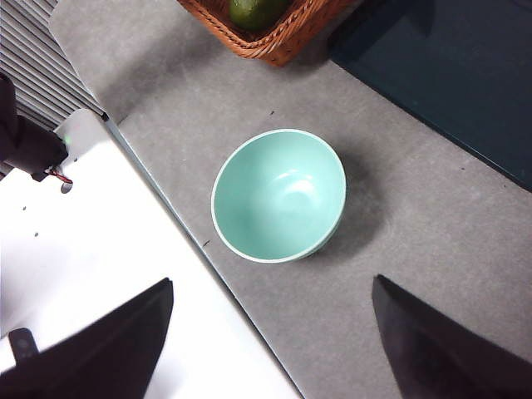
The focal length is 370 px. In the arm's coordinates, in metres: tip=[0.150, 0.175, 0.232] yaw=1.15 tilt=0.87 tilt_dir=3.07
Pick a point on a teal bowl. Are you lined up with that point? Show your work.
Teal bowl: pixel (278, 201)
Going straight down, the gripper lands at: (370, 338)
Gap right in the image ≈ -0.074 m
Gap up in the image ≈ 0.127 m
Image right, in the arm's axes = (cos(yaw), sin(yaw)) = (cos(1.15), sin(1.15)) = (0.408, 0.913)
Image up, in the arm's axes = (-sin(yaw), cos(yaw)) = (-0.913, 0.408)
Move = gap right * image right + gap up * image up = -0.074 * (0.408, 0.913) + 0.127 * (-0.913, 0.408) = (-0.146, -0.016) m
Target = tip + move = (0.150, 0.175) + (-0.146, -0.016) = (0.004, 0.159) m
Distance to move = sqrt((-0.146)^2 + (-0.016)^2) = 0.147 m
Lined up (within 0.02 m)? 0.147 >= 0.02, so no
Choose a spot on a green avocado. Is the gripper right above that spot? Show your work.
Green avocado: pixel (250, 14)
Going straight down, the gripper lands at: (370, 338)
Gap right in the image ≈ -0.095 m
Gap up in the image ≈ 0.351 m
Image right, in the arm's axes = (cos(yaw), sin(yaw)) = (cos(1.15), sin(1.15)) = (0.408, 0.913)
Image up, in the arm's axes = (-sin(yaw), cos(yaw)) = (-0.913, 0.408)
Move = gap right * image right + gap up * image up = -0.095 * (0.408, 0.913) + 0.351 * (-0.913, 0.408) = (-0.359, 0.056) m
Target = tip + move = (0.150, 0.175) + (-0.359, 0.056) = (-0.209, 0.231) m
Distance to move = sqrt((-0.359)^2 + 0.056^2) = 0.363 m
Lined up (within 0.02 m)? 0.363 >= 0.02, so no
